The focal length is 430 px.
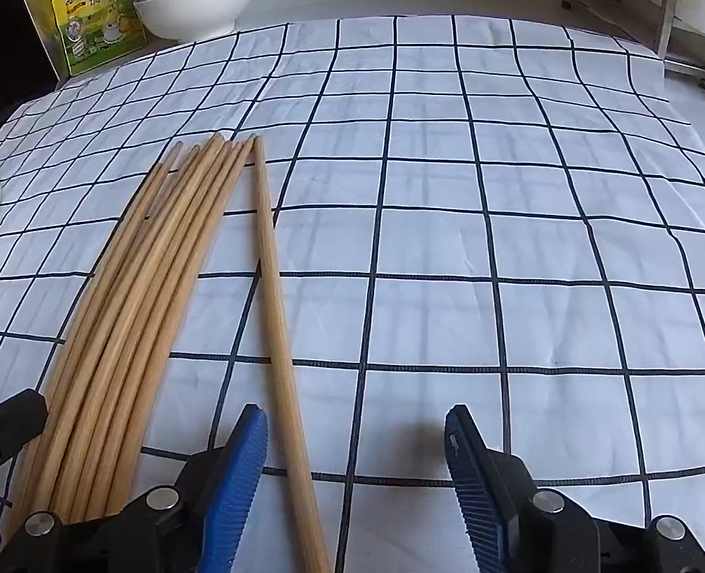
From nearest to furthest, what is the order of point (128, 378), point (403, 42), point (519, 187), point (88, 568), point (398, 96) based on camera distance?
1. point (88, 568)
2. point (128, 378)
3. point (519, 187)
4. point (398, 96)
5. point (403, 42)

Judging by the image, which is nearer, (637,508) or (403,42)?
(637,508)

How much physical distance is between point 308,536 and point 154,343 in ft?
0.310

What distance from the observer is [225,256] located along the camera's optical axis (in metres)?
0.183

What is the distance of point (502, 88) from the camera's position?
25.9 centimetres

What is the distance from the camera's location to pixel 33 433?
0.124 meters

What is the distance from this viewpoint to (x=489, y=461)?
87mm

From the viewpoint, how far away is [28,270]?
201 mm

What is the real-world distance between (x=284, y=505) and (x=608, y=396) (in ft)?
0.368

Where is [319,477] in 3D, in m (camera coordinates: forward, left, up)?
(0.120, 0.010, -0.057)

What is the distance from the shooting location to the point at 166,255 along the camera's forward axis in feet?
0.592

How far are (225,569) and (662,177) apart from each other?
261mm

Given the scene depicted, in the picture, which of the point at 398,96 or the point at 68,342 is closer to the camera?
the point at 68,342

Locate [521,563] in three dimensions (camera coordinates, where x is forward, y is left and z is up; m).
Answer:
(0.060, -0.030, -0.048)

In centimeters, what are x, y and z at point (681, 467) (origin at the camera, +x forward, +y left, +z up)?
(10.3, -11.1, -5.8)

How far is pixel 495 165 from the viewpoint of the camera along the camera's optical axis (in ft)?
0.674

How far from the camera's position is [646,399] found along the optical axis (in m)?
0.121

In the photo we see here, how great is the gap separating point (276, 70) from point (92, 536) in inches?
12.96

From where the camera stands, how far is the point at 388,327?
15.2 centimetres

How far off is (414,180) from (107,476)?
0.596 feet

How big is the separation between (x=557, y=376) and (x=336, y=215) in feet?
0.376

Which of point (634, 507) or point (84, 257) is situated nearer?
point (634, 507)

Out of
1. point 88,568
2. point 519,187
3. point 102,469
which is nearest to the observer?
point 88,568
